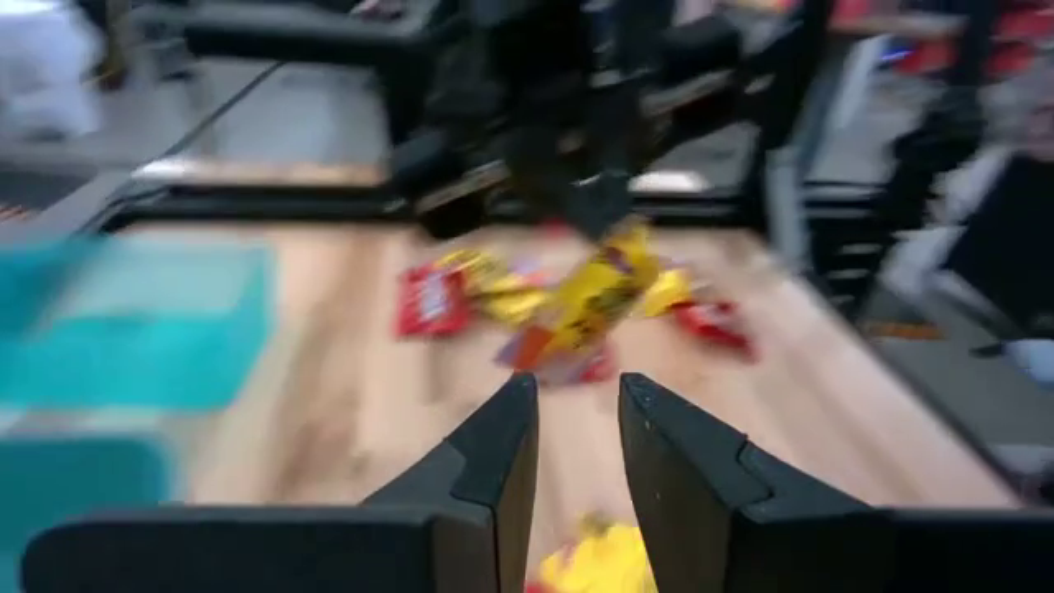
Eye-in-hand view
For my lab report, what is the width of the red packet @ (433, 302), in m?
0.062 m
